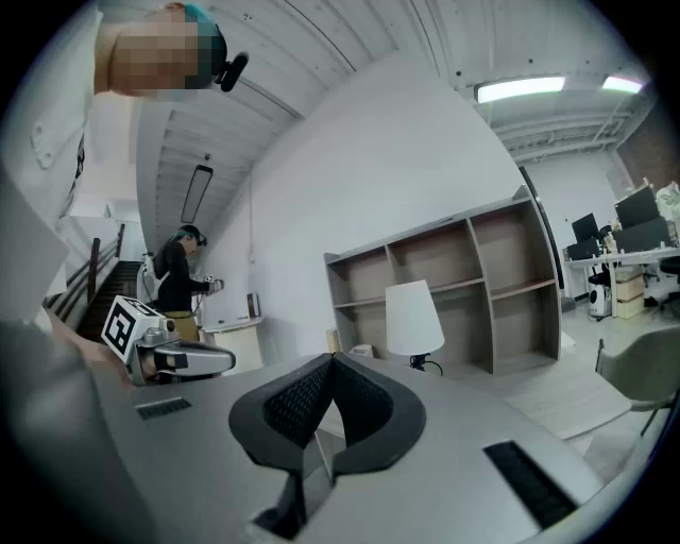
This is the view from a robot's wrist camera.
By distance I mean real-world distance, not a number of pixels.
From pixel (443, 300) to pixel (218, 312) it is 2864 millimetres.
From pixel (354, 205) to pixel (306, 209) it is 384 millimetres.
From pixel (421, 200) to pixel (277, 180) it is 1256 millimetres.
